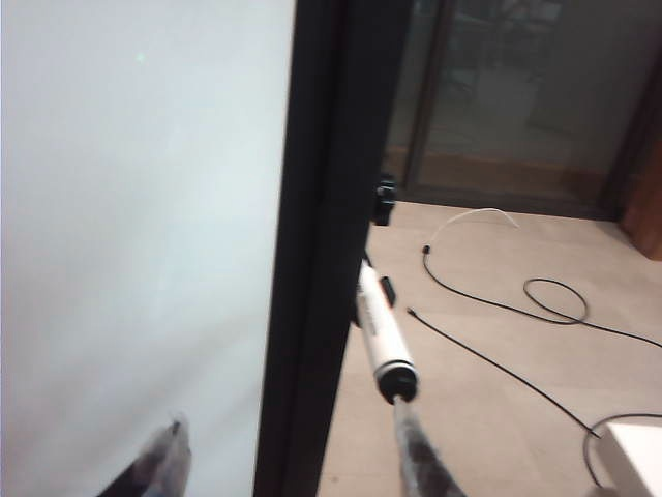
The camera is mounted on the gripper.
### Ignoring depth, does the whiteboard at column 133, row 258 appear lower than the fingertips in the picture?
No.

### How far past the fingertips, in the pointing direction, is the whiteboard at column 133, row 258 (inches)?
About 4 inches.

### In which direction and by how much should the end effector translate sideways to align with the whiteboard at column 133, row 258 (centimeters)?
Left by 8 centimeters.

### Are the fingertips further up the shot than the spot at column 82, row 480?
Yes.

